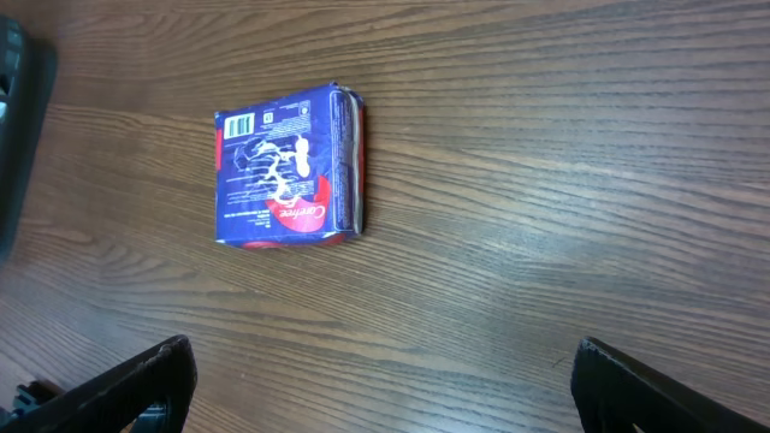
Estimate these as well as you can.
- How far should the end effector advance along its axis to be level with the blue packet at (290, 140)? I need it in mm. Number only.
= 230
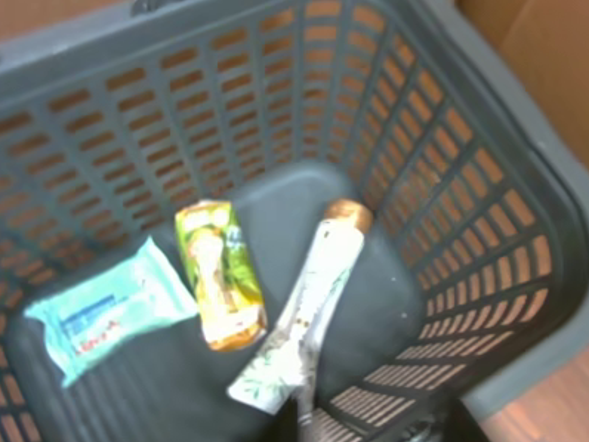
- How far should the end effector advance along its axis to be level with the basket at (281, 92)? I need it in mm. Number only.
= 344
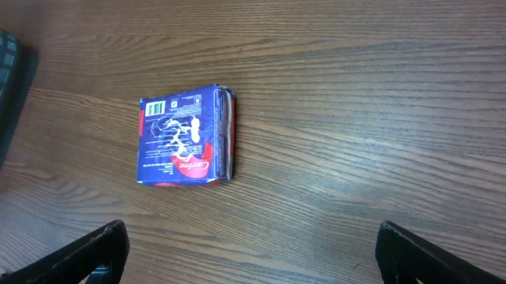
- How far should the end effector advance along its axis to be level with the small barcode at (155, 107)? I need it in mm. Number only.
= 256
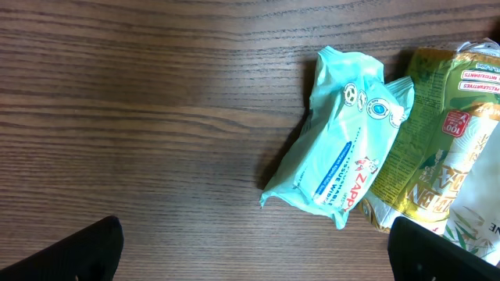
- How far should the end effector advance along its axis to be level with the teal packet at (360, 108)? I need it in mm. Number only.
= 82
